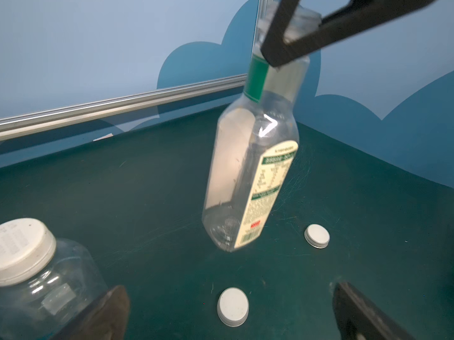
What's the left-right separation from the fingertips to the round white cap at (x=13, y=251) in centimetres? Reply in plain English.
Something like 13.1 centimetres to the left.
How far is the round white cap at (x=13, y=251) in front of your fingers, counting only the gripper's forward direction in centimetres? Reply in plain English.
The round white cap at (x=13, y=251) is 3.0 centimetres ahead.
